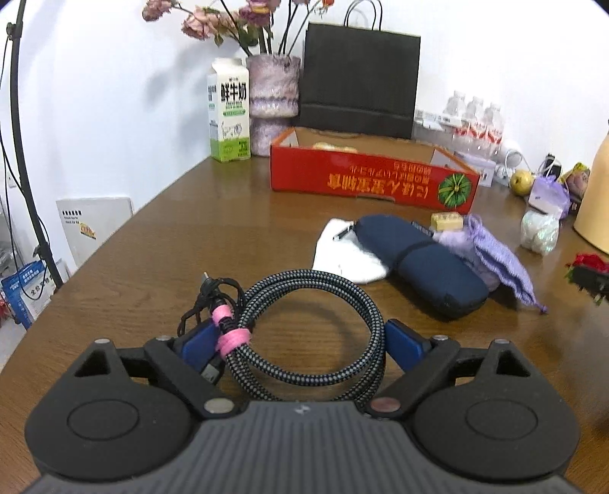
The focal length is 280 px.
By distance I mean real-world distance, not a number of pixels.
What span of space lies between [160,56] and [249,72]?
32.9 cm

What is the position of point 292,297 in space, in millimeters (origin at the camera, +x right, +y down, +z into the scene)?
(-9, 35, 225)

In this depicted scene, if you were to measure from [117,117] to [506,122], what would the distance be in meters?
1.172

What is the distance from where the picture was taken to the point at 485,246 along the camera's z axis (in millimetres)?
207

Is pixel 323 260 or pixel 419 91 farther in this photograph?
pixel 419 91

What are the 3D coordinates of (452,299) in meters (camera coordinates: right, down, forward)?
(0.111, 0.034, 0.189)

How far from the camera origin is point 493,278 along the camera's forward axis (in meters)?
0.217

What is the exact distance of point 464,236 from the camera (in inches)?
9.59

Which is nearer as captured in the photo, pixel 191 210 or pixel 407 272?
pixel 407 272

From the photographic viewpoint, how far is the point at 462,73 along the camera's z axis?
1.842 ft

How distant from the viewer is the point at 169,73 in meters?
0.605

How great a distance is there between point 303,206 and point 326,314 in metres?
0.202

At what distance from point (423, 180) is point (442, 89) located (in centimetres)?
43.7

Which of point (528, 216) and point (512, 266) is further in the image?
point (528, 216)

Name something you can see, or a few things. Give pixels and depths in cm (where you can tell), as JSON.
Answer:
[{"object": "coiled black-and-grey braided cable", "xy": [305, 334]}, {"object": "brown wooden table", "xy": [190, 236], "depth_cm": 30.3}]

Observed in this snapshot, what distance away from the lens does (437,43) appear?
52.9 centimetres

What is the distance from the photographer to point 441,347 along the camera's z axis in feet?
0.290

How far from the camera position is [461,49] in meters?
0.525
